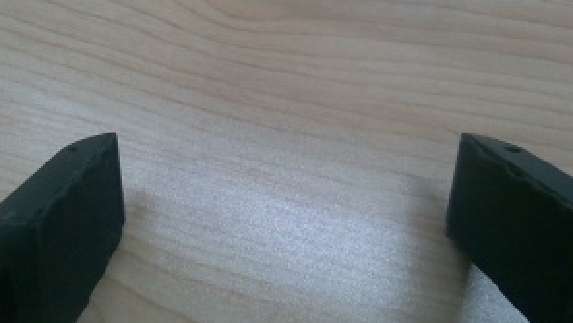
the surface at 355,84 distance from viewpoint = 12.4 centimeters.
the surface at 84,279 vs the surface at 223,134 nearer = The surface at 84,279.
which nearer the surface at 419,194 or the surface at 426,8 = The surface at 419,194.
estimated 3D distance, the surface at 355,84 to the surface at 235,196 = 4.9 centimeters.
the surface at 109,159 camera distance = 8.1 centimeters.
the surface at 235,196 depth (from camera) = 10.7 centimeters.
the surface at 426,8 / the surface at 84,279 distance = 12.6 centimeters.
